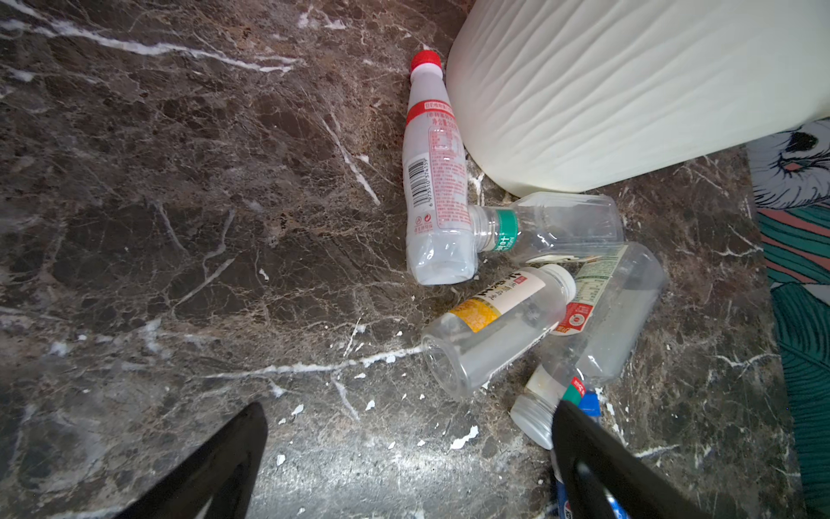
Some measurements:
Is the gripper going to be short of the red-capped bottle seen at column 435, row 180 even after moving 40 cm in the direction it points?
Nope.

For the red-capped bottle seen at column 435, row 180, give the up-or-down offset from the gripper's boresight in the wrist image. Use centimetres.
Up 3.3 cm.

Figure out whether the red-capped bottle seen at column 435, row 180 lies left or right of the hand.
Right.

